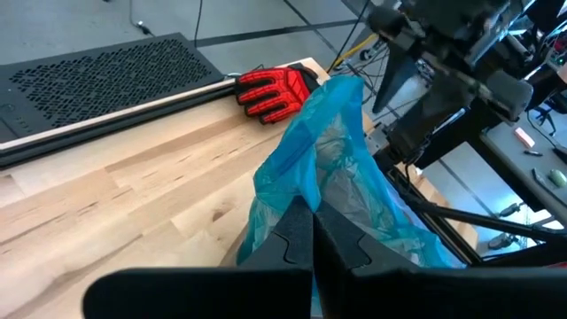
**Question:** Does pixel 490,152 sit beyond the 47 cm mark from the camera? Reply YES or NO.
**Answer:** YES

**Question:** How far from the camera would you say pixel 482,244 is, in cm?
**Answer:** 213.0 cm

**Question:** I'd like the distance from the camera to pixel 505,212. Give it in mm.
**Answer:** 2582 mm

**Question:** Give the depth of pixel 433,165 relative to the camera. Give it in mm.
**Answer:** 2494 mm

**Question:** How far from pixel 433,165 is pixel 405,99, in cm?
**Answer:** 77.5 cm

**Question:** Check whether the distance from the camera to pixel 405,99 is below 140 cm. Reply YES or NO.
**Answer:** NO

